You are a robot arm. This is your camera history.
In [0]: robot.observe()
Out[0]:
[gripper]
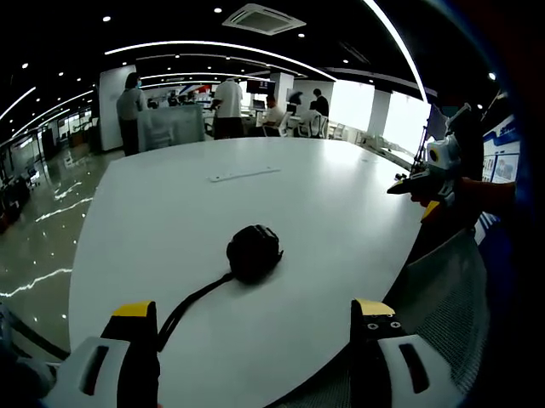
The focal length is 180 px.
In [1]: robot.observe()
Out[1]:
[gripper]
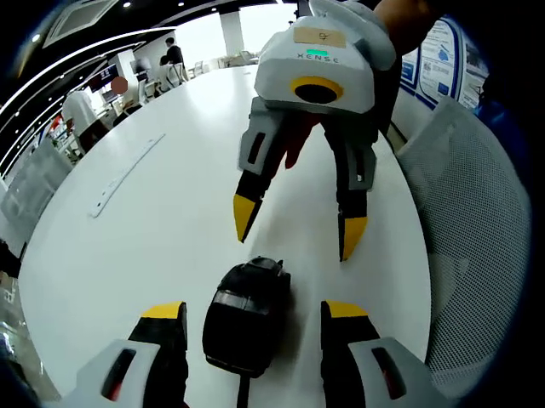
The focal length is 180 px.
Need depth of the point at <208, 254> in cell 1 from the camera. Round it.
0.20 meters.

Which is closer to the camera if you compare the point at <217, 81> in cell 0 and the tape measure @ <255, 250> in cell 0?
The tape measure @ <255, 250> in cell 0.

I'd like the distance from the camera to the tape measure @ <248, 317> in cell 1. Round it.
0.09 meters.

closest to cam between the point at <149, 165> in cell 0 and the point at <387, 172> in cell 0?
The point at <149, 165> in cell 0.

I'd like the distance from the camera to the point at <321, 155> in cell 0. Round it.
1.05 meters.

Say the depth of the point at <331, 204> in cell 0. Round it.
0.55 meters.

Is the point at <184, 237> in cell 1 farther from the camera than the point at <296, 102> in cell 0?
No.

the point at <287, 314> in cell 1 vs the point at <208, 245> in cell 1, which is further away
The point at <208, 245> in cell 1.

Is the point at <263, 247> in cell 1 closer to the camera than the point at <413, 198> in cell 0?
Yes.

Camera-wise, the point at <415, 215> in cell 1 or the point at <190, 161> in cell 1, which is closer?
The point at <415, 215> in cell 1.

